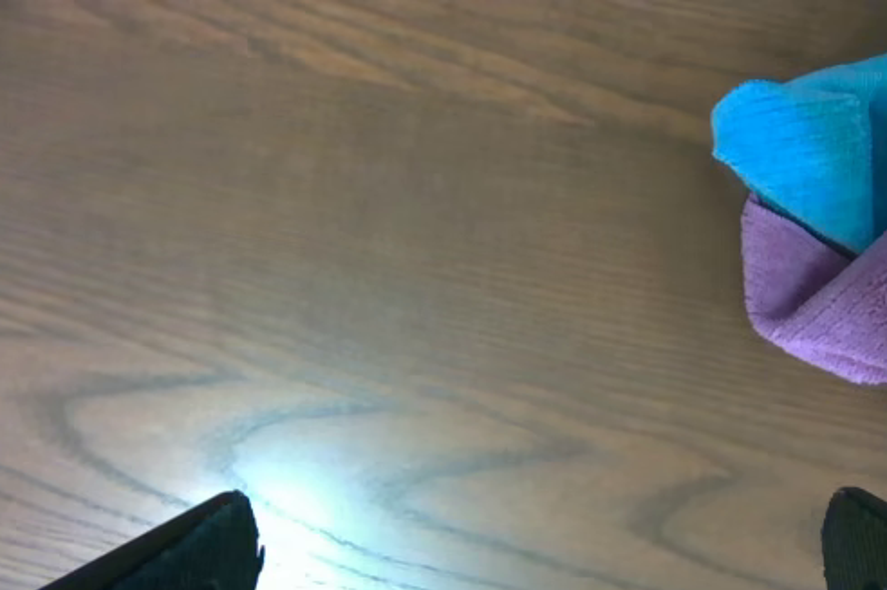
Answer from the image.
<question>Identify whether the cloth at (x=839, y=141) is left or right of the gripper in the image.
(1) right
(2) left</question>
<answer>1</answer>
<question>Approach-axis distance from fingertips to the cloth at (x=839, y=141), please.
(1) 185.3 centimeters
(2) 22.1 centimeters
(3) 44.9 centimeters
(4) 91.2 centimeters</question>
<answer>2</answer>
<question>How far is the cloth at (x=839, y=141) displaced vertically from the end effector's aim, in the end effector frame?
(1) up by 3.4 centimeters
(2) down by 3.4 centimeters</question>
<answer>1</answer>
